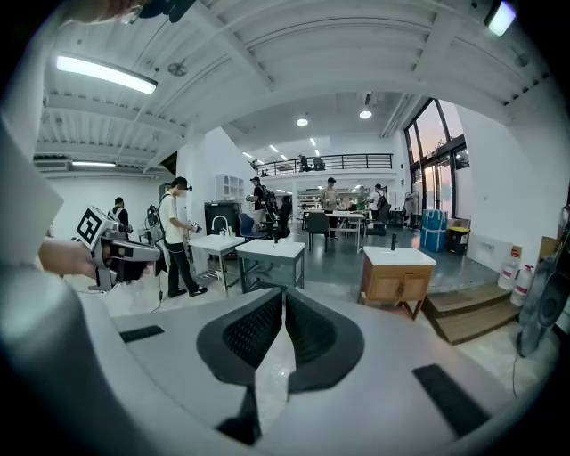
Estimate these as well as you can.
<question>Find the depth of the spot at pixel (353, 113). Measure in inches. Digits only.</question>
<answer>192.5</answer>
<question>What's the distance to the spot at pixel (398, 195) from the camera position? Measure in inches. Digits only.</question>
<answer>202.2</answer>
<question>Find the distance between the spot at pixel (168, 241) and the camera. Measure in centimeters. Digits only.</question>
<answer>133.5</answer>
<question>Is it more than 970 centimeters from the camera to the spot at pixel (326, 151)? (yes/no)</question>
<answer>no</answer>
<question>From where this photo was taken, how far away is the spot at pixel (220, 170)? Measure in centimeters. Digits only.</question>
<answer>359.2</answer>
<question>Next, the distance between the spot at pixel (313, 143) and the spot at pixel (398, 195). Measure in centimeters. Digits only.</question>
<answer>490.0</answer>
